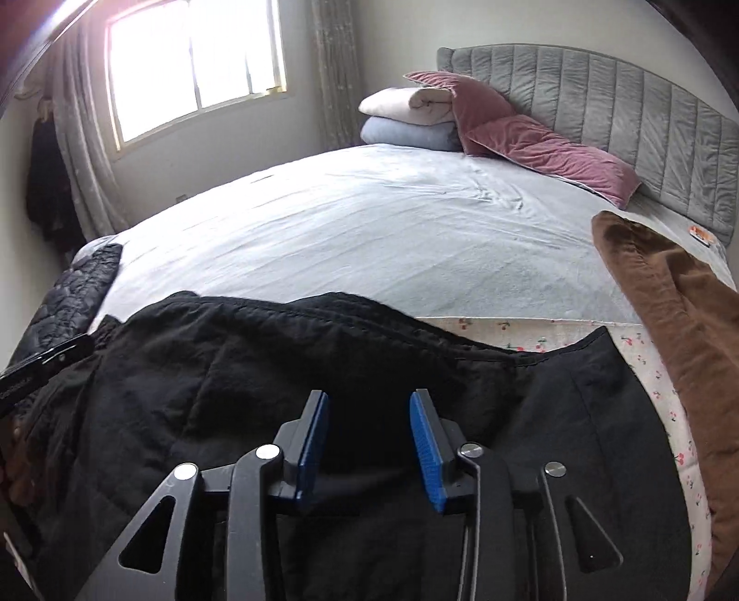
[request] Tell me the distance from the viewpoint to point (481, 135). Report lengths in m.
[reply] 0.913 meters
[request] how much deeper in the frame is point (137, 222) than point (261, 543)
Report lengths in m.
[reply] 1.416 meters
[request] Which object lies further away from the lens, point (226, 132) or point (145, 382)?
[reply] Point (226, 132)
